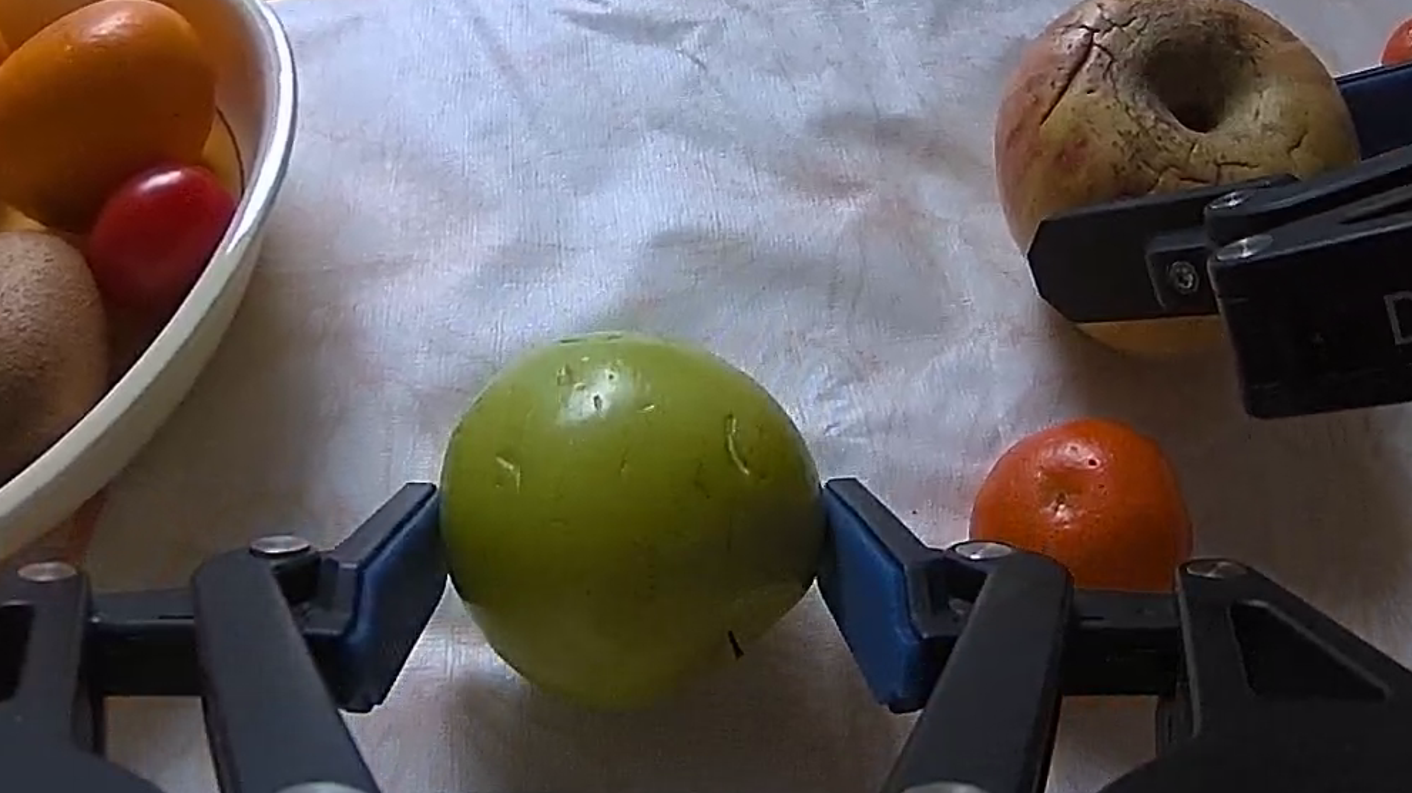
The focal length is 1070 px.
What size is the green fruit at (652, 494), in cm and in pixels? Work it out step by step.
True span ~ 4.7 cm
Edges: (463, 597), (790, 420)
Span in the image = sqrt((790 - 463)**2 + (597 - 420)**2) = 372 px
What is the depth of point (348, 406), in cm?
19.9
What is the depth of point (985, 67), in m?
0.252
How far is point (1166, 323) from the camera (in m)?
0.162
